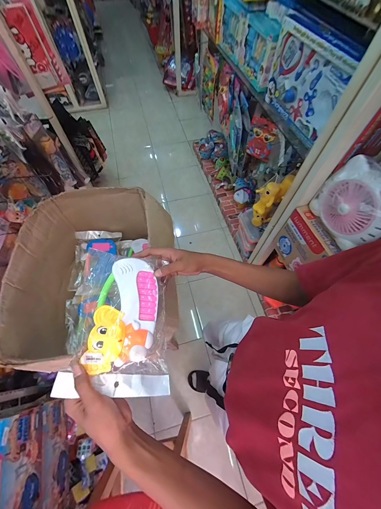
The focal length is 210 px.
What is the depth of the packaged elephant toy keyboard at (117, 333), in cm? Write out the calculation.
Opposite edges: (107, 253), (108, 396)
Physical size ≈ 25.5 cm
Size in pixels = √((108 − 107)² + (396 − 253)²) = 143 px
Depth = focal length × physical size / size in pixels = 210 × 25.5 / 143 = 37.4 cm
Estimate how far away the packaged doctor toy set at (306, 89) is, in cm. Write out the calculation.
Opposite edges: (347, 54), (301, 139)
Physical size ≈ 35.4 cm
Size in pixels = √((347 − 301)² + (139 − 54)²) = 97 px
Depth = focal length × physical size / size in pixels = 210 × 35.4 / 97 = 76.6 cm
